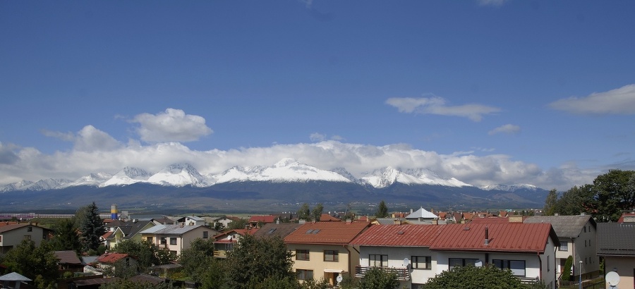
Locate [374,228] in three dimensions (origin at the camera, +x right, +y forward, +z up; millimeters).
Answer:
(4398, 45062, -6474)

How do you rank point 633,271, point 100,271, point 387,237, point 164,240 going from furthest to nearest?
point 164,240
point 100,271
point 387,237
point 633,271

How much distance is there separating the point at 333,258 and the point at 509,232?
581 inches

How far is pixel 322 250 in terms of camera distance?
46.7m

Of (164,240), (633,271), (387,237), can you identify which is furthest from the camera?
(164,240)

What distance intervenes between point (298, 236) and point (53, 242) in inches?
1657

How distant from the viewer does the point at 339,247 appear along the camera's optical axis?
4581 cm

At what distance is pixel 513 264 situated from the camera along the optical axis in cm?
3469

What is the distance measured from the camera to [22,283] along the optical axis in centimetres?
3186

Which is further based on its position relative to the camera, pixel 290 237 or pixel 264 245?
pixel 290 237

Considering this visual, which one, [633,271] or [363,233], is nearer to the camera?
[633,271]

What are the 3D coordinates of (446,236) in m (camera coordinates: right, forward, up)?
(8.59, 38.84, -6.15)

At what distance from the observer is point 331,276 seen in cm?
4600

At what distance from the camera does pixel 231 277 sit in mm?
37000

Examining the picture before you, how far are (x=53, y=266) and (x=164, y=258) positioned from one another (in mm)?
19676

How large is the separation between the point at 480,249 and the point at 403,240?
6.41 metres

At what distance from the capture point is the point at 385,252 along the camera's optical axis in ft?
134

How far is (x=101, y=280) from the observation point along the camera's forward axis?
42.3 meters

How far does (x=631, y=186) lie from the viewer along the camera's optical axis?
63844 millimetres

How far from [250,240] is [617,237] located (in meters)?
23.4

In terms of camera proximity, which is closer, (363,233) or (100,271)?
(363,233)

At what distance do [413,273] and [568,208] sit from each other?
149 ft

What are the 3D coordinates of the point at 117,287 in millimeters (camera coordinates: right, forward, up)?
(-10461, 30438, -7472)
